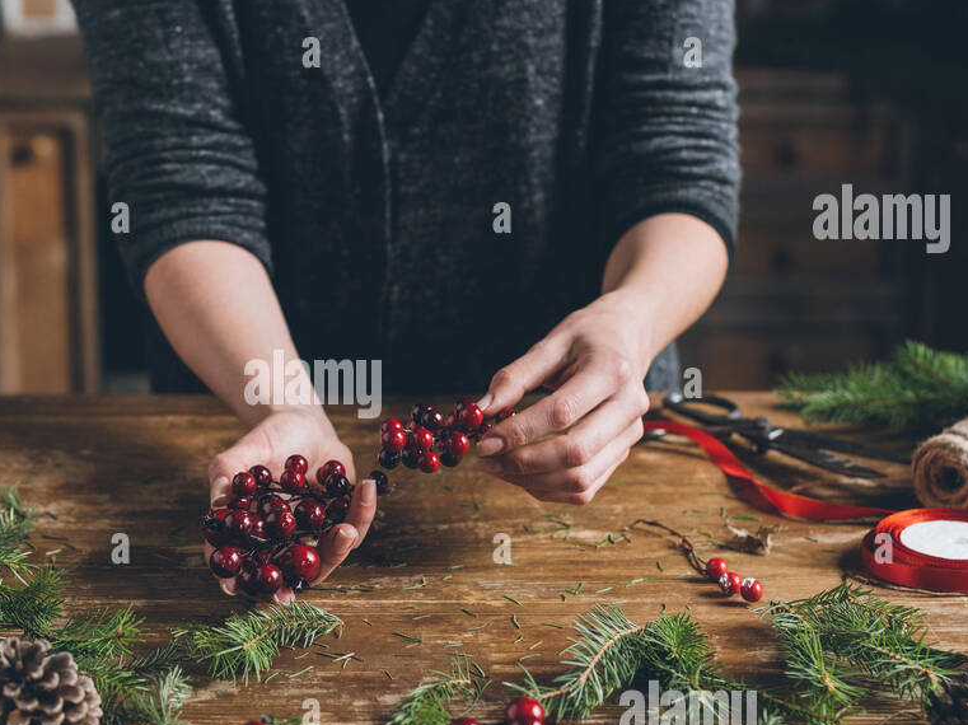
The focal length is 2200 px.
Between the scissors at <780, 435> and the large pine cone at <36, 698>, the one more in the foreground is the large pine cone.
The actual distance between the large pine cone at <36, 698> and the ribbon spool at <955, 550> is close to 19.4 in.
